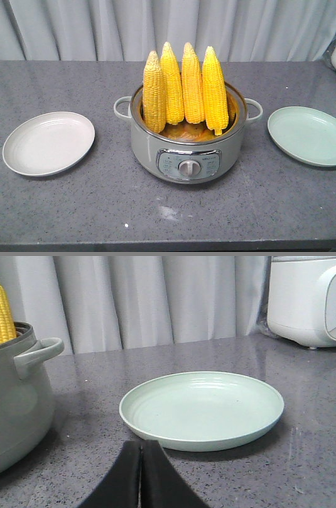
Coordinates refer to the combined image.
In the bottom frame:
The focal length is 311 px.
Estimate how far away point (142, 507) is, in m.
0.103
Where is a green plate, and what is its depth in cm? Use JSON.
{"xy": [202, 406], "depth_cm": 42.2}
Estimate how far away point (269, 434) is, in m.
0.355
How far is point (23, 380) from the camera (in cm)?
32.3
